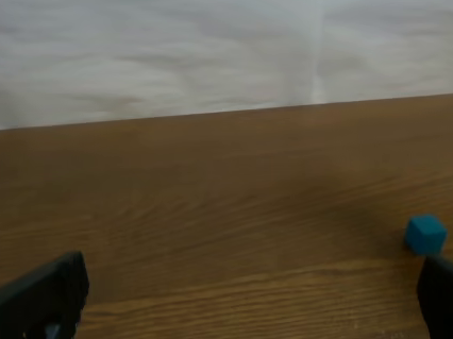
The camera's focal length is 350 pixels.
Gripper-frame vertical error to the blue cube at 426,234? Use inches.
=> Go 5.7 in down.
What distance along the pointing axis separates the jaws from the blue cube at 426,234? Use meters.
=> Roughly 0.195 m.
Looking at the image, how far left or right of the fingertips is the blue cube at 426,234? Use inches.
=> Looks like 6.2 in right.
